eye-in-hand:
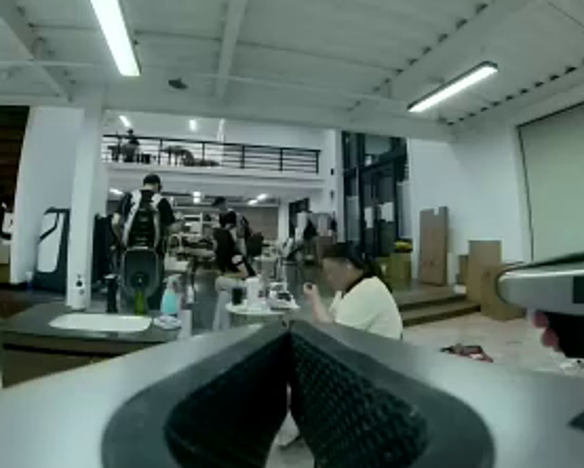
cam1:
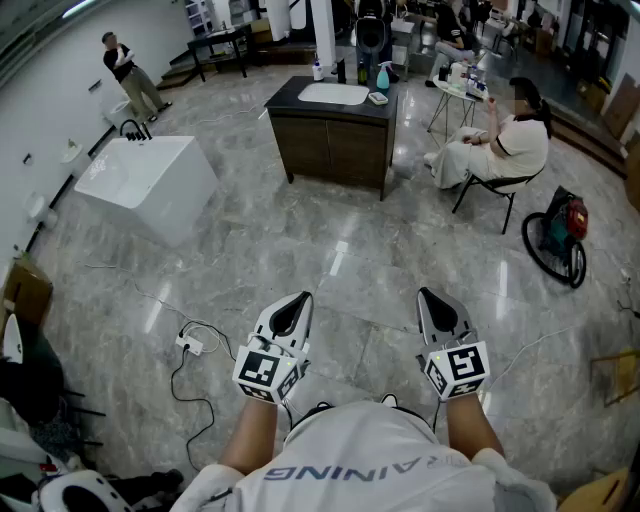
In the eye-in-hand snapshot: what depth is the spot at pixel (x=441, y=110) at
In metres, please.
roughly 4.17 meters
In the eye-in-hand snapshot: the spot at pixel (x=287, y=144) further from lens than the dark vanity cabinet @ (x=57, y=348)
yes
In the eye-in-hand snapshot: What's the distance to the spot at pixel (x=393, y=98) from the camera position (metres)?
roughly 3.46 meters
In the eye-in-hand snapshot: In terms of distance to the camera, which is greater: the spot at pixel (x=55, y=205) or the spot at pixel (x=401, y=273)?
the spot at pixel (x=401, y=273)
